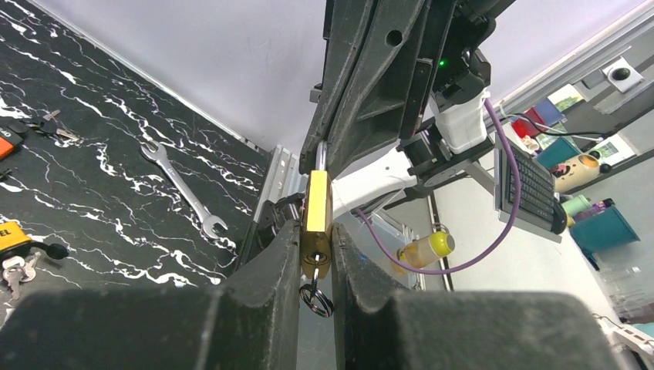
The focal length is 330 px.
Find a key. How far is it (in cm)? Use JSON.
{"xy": [30, 265], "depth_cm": 41.2}
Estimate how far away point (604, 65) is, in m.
0.627
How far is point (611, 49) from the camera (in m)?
0.609
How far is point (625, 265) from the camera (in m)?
2.015
